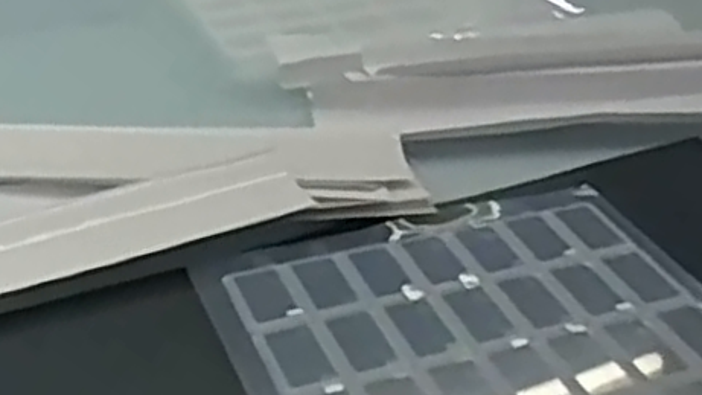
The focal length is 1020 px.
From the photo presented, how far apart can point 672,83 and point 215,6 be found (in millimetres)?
321

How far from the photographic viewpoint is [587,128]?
0.67m

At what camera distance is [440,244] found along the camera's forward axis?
21.59 inches

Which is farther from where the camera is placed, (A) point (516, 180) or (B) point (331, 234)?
(A) point (516, 180)

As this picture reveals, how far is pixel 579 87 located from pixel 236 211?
0.28 meters

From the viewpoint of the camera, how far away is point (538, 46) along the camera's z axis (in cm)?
71.1

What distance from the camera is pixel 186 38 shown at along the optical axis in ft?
2.34

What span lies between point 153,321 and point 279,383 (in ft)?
0.27

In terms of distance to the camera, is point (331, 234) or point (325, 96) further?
point (325, 96)

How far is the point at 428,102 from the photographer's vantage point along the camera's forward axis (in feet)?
2.14

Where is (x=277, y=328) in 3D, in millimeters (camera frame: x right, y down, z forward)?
(-35, 61, 481)

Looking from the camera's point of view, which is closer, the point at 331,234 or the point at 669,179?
the point at 331,234

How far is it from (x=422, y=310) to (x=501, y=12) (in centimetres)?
31.6

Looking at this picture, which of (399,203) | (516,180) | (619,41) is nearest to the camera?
(399,203)

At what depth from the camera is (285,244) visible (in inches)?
20.94

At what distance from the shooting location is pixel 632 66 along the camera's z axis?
717mm

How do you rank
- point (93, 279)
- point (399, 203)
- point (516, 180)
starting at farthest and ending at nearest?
point (516, 180) → point (399, 203) → point (93, 279)

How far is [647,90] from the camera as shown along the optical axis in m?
0.70

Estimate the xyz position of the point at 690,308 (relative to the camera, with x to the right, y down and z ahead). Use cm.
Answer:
(16.4, 5.3, 53.3)

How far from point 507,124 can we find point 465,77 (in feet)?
0.14

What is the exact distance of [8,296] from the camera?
1.570 ft

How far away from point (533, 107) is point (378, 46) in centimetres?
10.9

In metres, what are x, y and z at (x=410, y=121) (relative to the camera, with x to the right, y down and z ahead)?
(0.035, -0.047, 0.637)
